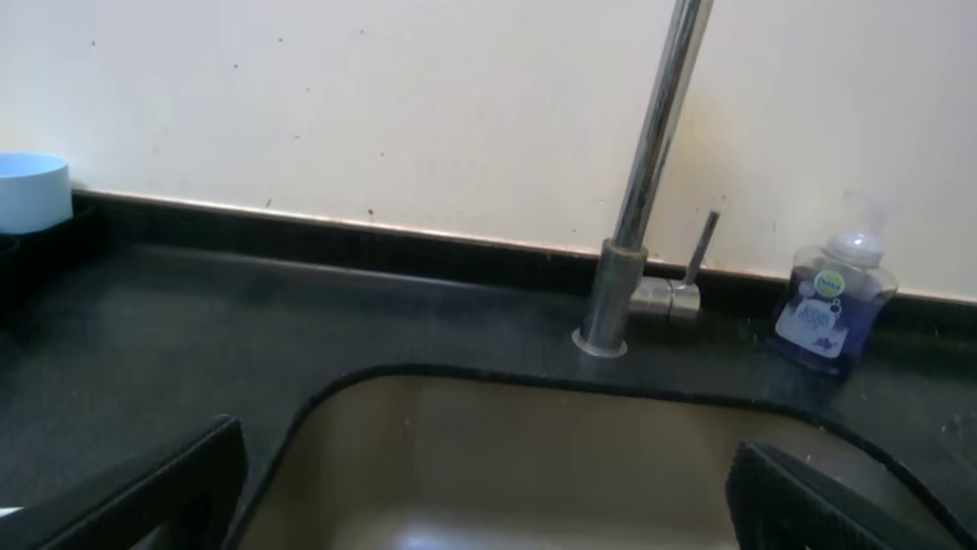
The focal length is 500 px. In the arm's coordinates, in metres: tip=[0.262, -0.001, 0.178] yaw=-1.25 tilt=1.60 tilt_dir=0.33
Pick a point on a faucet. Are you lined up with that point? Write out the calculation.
Faucet: at (649, 182)
Going straight down, the gripper lands: below the picture
Gap right in the picture ~ 0.119 m
Gap up in the picture ~ 0.297 m
Picture right, in the arm's axes = (cos(yaw), sin(yaw)) = (cos(-1.25), sin(-1.25)) = (0.315, -0.949)
Picture up, in the arm's axes = (-sin(yaw), cos(yaw)) = (0.949, 0.315)
Move = gap right * picture right + gap up * picture up = 0.119 * (0.315, -0.949) + 0.297 * (0.949, 0.315) = (0.319, -0.019) m
Goal = tip + move = (0.262, -0.001) + (0.319, -0.019) = (0.581, -0.020) m
Distance to move = sqrt(0.319**2 + (-0.019)**2) = 0.320 m
Lined up (within 0.02 m)? 0.320 >= 0.02, so no
